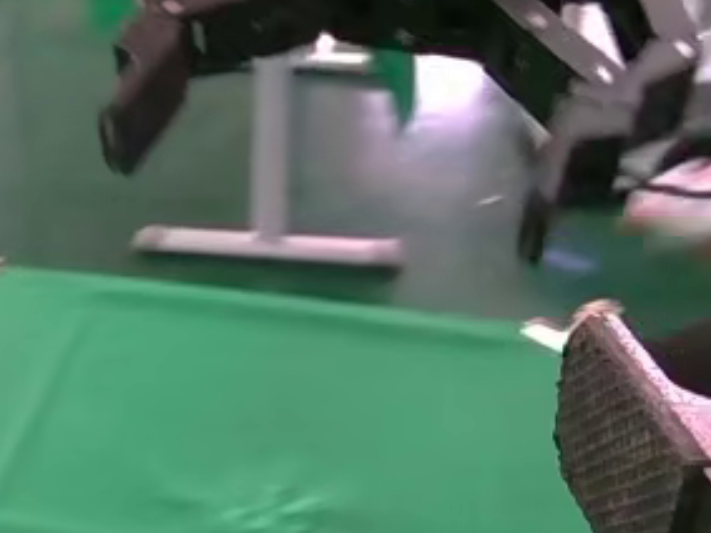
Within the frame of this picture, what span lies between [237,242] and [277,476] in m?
1.550

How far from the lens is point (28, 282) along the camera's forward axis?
2.868 ft

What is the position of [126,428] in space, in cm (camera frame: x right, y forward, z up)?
(-16.2, 75.5, -11.4)

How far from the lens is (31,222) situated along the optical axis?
7.779 ft

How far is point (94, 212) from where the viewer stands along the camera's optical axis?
2.426 metres

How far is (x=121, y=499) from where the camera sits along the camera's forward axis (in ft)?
2.307

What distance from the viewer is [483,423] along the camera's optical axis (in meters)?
0.805

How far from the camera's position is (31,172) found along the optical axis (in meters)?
2.550

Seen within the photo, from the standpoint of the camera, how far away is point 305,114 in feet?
9.250

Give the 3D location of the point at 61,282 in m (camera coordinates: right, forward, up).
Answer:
(-0.243, 0.879, -0.013)

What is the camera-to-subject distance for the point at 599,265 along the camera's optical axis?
236.0 cm

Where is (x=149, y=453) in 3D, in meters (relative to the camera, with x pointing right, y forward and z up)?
(-0.142, 0.740, -0.129)

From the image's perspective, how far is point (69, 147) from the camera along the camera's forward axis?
8.747 ft
